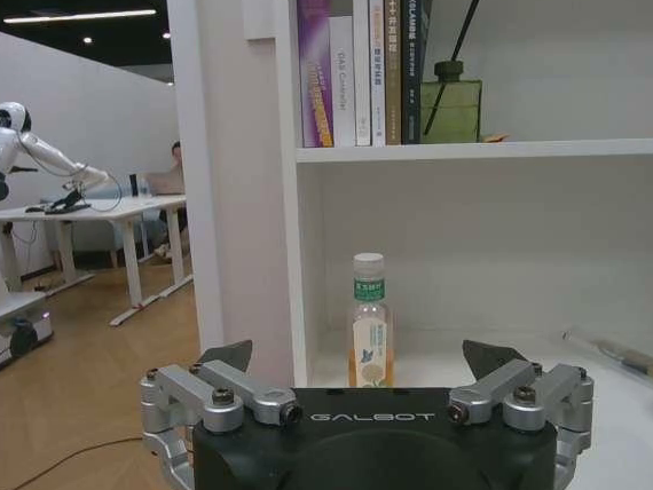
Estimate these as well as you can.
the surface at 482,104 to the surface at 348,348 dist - 18.6in
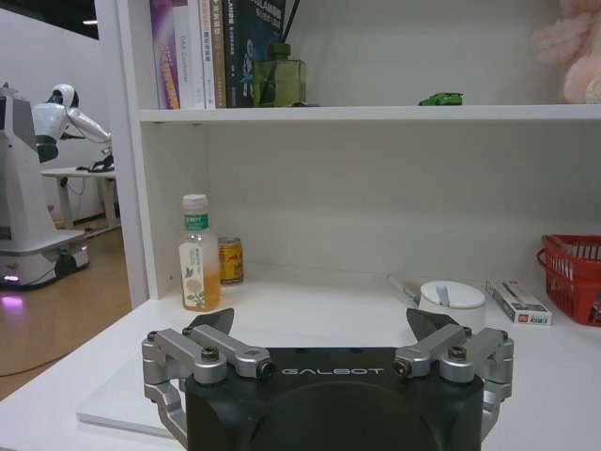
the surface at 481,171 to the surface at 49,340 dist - 86.2in
